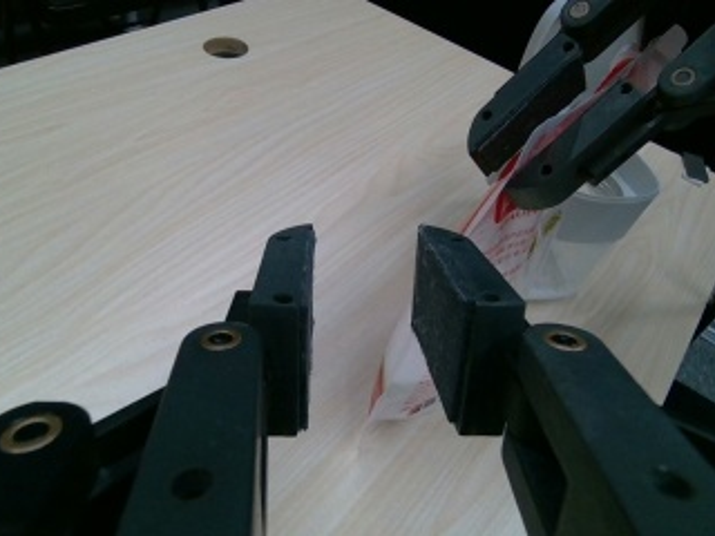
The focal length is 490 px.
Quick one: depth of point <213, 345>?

2.9 in.

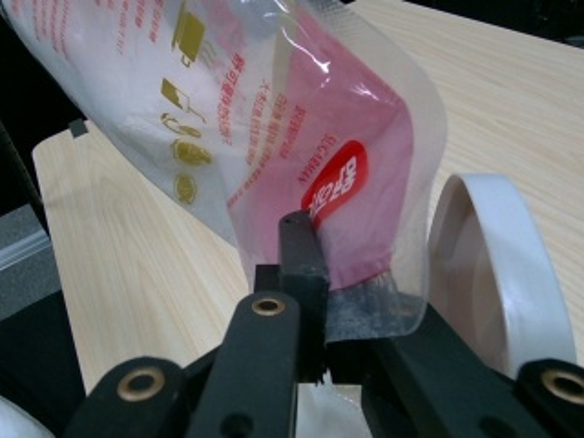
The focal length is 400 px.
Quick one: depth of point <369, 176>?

3.4 in.

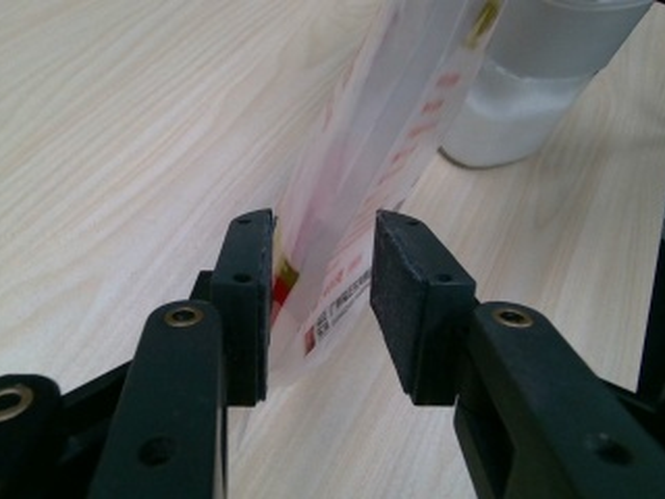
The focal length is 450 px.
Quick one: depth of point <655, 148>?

12.8 in.

